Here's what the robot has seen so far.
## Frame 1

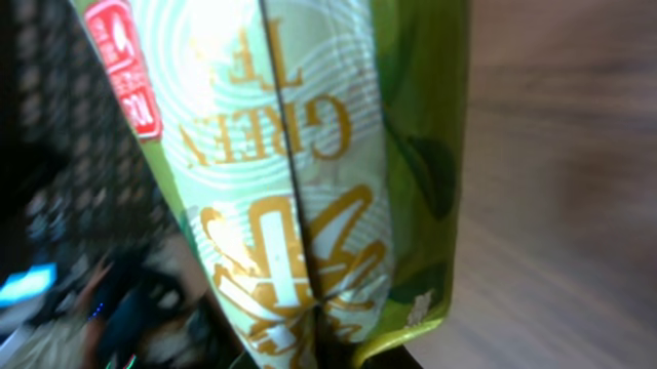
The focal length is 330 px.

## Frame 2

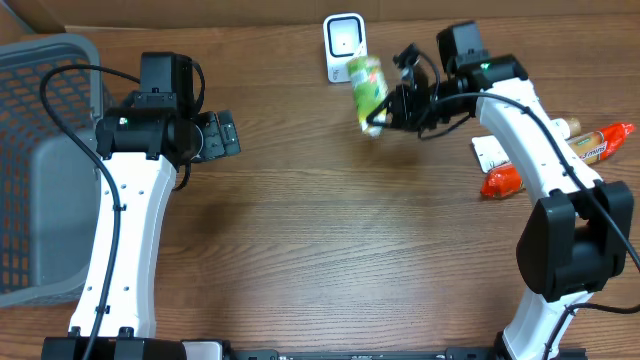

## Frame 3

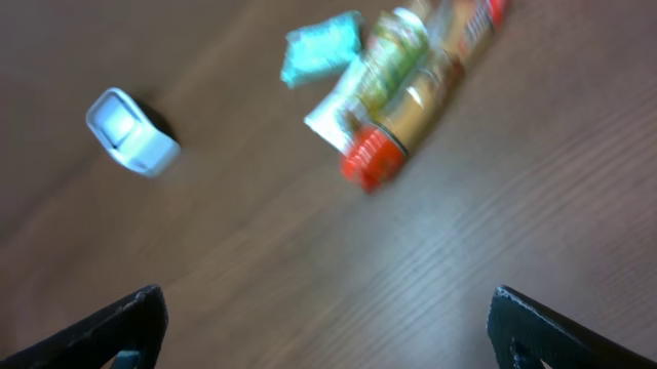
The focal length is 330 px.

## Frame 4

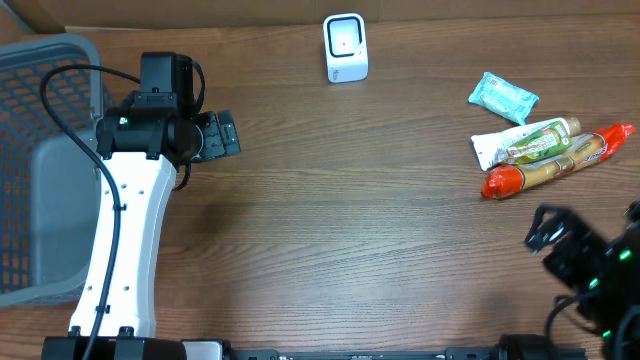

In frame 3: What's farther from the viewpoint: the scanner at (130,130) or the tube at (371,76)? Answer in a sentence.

Between the scanner at (130,130) and the tube at (371,76), the one lying at greater depth is the scanner.

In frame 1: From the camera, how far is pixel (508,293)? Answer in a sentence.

Pixel (508,293) lies at roughly 22.0 cm from the camera.

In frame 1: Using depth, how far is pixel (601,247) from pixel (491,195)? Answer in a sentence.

Measured point to point, pixel (601,247) and pixel (491,195) are 6.5 cm apart.

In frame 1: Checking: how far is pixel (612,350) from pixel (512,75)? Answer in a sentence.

A straight line from pixel (612,350) to pixel (512,75) would be 16.9 cm long.

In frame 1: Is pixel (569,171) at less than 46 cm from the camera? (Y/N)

Y

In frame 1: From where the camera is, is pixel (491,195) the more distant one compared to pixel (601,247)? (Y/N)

Y

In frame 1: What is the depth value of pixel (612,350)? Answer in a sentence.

The camera sees pixel (612,350) at a depth of 18.1 cm.

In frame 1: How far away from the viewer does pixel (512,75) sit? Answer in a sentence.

From where the picture was taken, pixel (512,75) is about 21.4 cm away.

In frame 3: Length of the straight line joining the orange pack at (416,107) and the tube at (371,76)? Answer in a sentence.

Going straight from the orange pack at (416,107) to the tube at (371,76) covers 6.1 cm.

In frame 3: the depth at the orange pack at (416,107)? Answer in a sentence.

The estimated depth of the orange pack at (416,107) from the camera is 36.5 cm.

